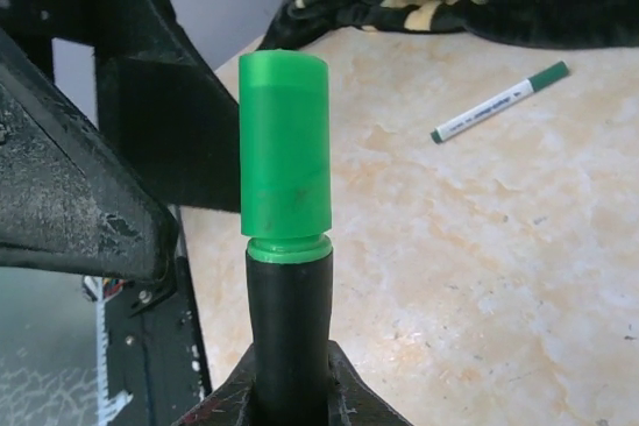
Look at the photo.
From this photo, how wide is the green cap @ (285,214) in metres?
Probably around 0.015 m.

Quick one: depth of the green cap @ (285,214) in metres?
That's 0.087 m.

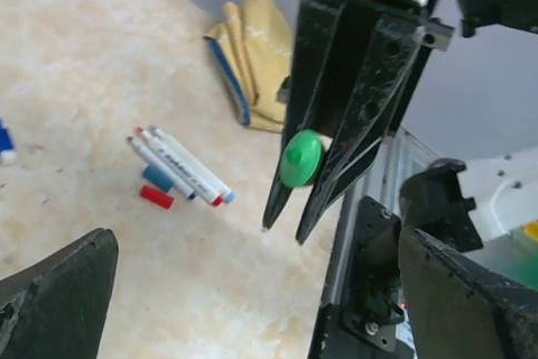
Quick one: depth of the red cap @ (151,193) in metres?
That's 0.449 m.

